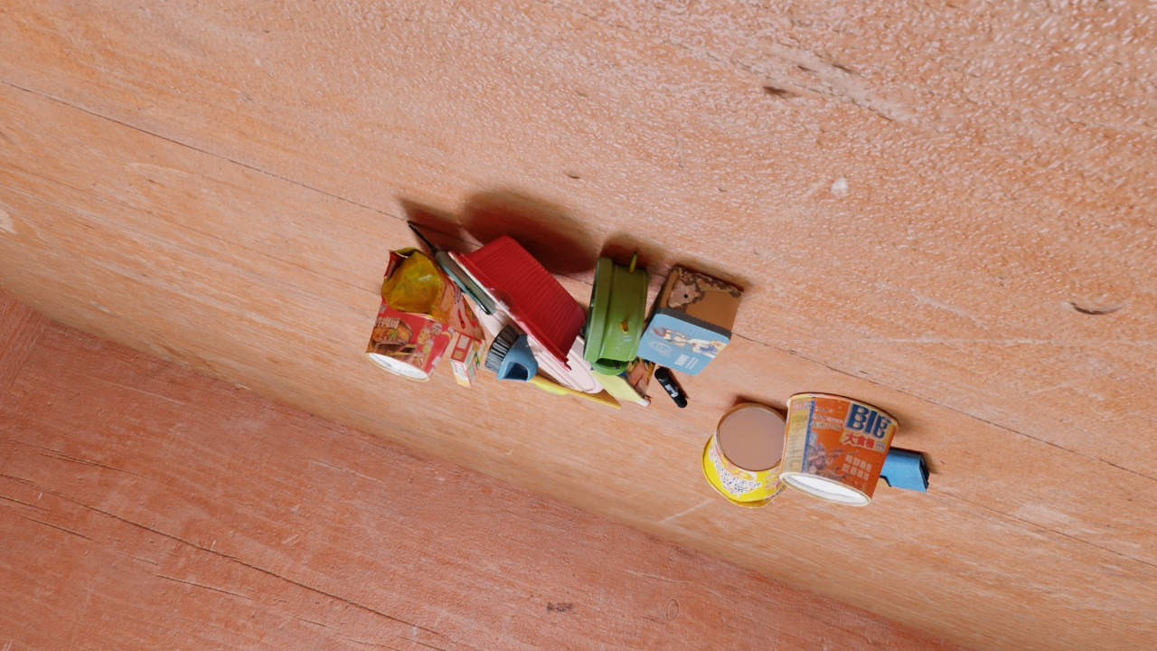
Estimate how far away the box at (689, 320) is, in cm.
94.7
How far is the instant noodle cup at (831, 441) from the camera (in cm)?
112.0
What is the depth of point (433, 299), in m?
1.014
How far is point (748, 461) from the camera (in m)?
1.179
